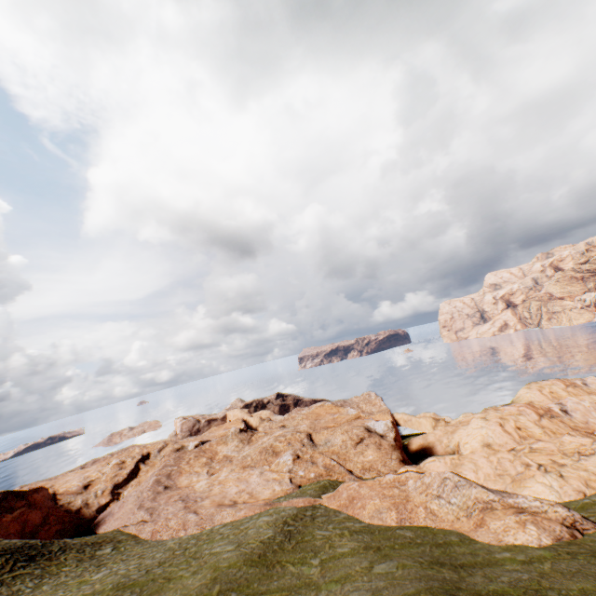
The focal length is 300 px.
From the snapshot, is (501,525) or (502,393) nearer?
(501,525)

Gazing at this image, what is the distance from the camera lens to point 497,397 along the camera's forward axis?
252ft

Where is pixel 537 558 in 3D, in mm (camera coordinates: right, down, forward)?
(10580, 11484, 13148)

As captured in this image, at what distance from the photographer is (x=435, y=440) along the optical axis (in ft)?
149

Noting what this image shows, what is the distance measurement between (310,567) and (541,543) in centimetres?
1145

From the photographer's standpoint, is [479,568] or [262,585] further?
[262,585]

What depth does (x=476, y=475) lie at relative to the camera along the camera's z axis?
80.7ft

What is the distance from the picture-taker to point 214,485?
37.0 meters

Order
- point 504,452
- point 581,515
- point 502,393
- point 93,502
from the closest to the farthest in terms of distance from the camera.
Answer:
point 581,515 → point 504,452 → point 93,502 → point 502,393

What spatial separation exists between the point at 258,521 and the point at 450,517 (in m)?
14.4

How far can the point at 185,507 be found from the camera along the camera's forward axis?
31.5m

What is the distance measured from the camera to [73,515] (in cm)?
4141

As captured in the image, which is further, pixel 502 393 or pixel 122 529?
pixel 502 393

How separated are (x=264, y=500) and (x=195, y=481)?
16.6 m

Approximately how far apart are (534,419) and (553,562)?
2324 centimetres

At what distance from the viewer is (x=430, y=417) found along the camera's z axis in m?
62.0

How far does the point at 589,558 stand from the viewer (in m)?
12.6

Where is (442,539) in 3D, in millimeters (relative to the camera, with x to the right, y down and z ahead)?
(8071, 13469, 16609)

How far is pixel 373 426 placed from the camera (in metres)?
44.1

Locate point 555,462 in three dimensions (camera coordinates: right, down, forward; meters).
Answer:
(19.54, 12.47, 22.61)

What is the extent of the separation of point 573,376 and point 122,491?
106805 mm

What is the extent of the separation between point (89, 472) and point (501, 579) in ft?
249

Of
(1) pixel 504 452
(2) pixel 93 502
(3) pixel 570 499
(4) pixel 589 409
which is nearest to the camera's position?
(3) pixel 570 499
